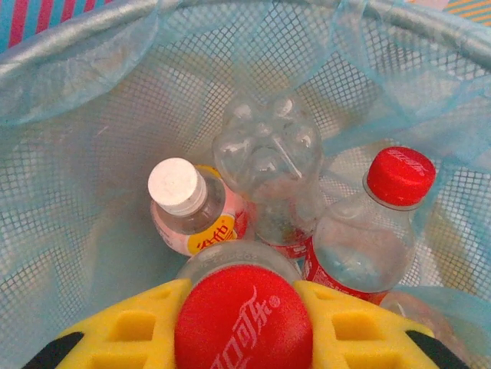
To fit around the white cap at 176,184, the fingers should spread 3.5 cm.
Along the camera's viewing axis, the red cap at 242,318 is 6.1 cm out.
Measured point to point, the white cap at 176,184 and the bottle at 196,211 are 2.2 cm apart.
